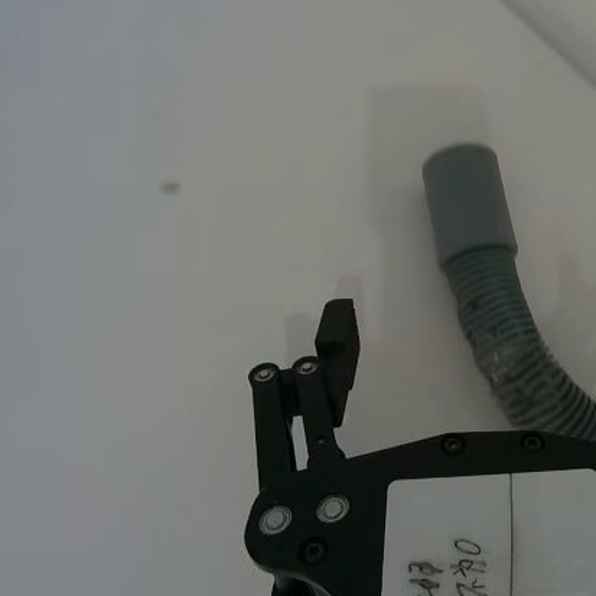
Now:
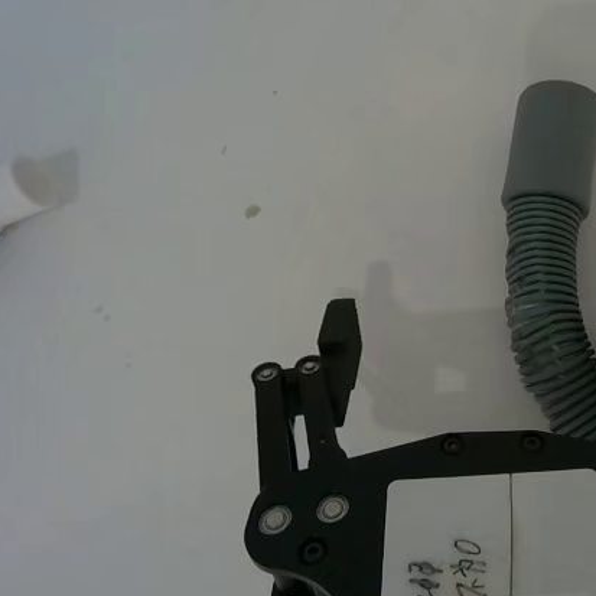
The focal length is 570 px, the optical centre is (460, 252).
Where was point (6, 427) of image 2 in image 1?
out of view
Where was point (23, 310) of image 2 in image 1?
out of view
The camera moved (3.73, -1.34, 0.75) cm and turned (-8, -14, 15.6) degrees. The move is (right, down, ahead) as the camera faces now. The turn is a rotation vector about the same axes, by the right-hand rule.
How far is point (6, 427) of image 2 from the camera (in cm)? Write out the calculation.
In image 1: out of view, so can't triangulate
Depth: about 22.0 cm
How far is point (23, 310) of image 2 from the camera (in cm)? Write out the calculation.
In image 1: out of view, so can't triangulate
Depth: about 23.2 cm
